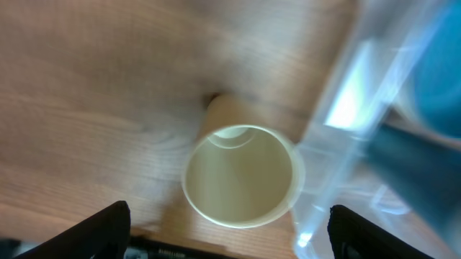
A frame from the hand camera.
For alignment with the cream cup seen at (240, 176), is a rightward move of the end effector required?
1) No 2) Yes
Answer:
2
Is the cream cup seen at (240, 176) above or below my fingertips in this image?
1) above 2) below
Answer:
1
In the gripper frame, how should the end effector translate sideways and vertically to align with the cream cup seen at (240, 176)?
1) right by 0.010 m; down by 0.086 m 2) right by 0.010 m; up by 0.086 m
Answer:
1
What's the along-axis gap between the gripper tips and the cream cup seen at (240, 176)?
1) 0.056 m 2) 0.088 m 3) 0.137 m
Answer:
3
